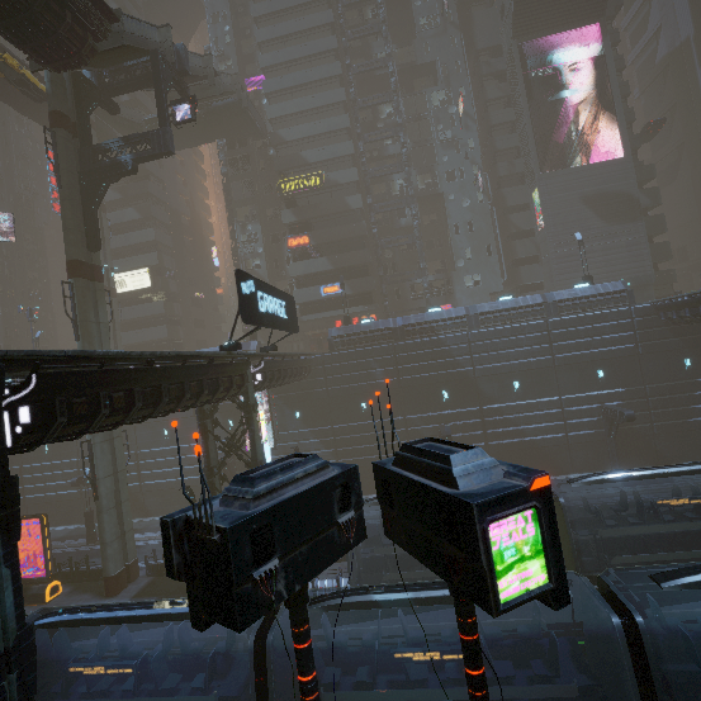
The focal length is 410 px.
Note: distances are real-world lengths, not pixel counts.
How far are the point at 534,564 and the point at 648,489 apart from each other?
93.3 ft

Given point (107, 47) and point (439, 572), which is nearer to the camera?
point (439, 572)

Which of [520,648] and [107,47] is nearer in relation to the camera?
[520,648]

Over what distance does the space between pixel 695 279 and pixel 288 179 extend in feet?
203

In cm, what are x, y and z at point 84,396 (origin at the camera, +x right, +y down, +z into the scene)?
(-687, 116, 1038)

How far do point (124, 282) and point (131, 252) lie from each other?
14.7ft

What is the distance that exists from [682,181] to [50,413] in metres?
81.1

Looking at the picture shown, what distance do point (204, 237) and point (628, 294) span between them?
181 ft

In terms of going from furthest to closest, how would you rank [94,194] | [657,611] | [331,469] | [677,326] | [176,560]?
[677,326] → [94,194] → [657,611] → [331,469] → [176,560]

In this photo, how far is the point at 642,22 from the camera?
211ft

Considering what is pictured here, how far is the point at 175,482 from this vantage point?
117ft

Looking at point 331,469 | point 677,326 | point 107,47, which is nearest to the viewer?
point 331,469

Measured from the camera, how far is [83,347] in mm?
22994

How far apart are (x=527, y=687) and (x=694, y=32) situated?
79.5 m

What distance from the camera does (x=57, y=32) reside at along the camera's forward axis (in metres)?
18.2

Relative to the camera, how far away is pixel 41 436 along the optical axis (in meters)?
8.99

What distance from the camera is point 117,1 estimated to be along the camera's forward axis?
49552 mm

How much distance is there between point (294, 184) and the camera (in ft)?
144

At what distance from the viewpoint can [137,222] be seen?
1972 inches

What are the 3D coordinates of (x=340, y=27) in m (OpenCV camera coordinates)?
(-1.17, -36.25, 44.61)

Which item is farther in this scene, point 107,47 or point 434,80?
point 434,80

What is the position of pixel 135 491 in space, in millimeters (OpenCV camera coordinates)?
(-19256, 12491, 36188)

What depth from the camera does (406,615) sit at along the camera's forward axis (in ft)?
51.5
